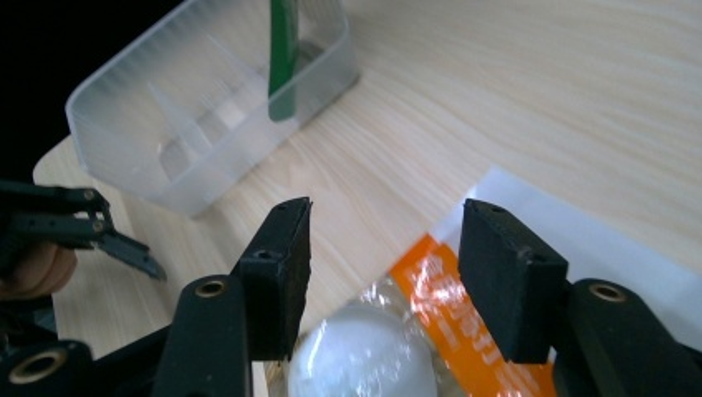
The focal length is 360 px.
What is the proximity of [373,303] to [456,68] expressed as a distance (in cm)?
21.2

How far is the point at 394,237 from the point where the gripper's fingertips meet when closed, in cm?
13.6

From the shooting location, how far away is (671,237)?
0.188m

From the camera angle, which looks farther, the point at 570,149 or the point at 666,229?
the point at 570,149

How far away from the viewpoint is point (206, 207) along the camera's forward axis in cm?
32.1

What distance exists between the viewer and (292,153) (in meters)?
0.321

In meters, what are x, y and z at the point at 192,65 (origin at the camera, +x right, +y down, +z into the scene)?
(-0.161, -0.138, 0.367)

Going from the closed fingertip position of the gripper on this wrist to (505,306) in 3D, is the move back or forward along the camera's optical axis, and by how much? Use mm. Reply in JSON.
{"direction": "back", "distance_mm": 37}

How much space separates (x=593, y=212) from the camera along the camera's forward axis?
0.208 meters

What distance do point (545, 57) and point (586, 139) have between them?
8.3 cm

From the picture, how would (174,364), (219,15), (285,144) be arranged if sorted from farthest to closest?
(219,15)
(285,144)
(174,364)

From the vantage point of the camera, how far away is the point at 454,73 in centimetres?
30.0

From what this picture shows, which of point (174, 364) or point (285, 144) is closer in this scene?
point (174, 364)

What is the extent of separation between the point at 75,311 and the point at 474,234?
1.214 feet

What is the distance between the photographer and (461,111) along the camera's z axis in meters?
0.277

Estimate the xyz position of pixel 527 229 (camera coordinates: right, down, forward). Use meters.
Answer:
(0.041, 0.007, 0.082)

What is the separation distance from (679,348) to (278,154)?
302mm

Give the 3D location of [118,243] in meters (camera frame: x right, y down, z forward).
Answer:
(-0.138, 0.027, 0.214)

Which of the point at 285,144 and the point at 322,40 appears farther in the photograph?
the point at 322,40

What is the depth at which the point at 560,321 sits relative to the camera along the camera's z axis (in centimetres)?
6.9

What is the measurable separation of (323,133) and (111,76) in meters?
0.207

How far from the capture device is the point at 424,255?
0.203 metres

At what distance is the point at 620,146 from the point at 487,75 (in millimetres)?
110

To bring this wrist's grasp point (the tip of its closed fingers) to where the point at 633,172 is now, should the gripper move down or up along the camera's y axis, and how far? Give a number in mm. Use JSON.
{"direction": "up", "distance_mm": 24}

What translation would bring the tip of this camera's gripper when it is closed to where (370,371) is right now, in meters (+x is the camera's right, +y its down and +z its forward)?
(0.001, 0.077, 0.065)

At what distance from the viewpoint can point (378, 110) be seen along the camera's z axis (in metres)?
0.311

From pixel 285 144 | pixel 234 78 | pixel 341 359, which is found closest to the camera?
pixel 341 359
